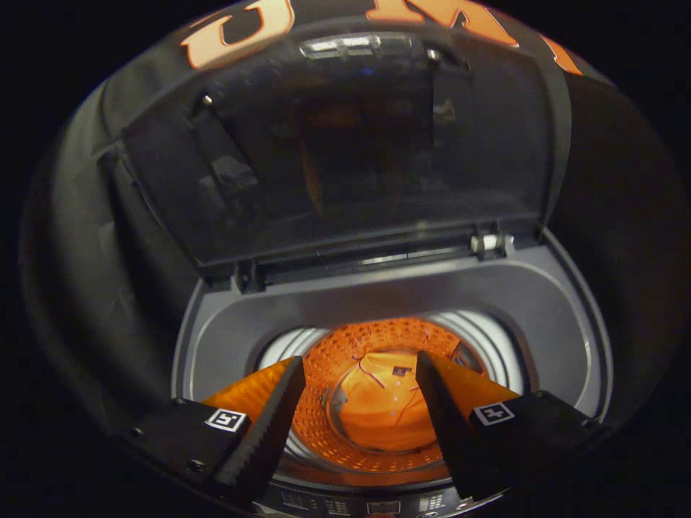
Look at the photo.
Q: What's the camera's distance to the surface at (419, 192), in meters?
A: I'd say 0.165 m.
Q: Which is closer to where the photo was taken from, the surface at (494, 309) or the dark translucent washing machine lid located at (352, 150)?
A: The nearer one is the dark translucent washing machine lid located at (352, 150).
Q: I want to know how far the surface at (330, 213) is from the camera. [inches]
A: Approximately 7.1 in.
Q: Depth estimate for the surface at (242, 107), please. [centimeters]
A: The depth is 12.4 cm.
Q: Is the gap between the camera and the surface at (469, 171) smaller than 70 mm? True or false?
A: False.
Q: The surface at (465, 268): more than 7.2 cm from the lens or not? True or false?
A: True.
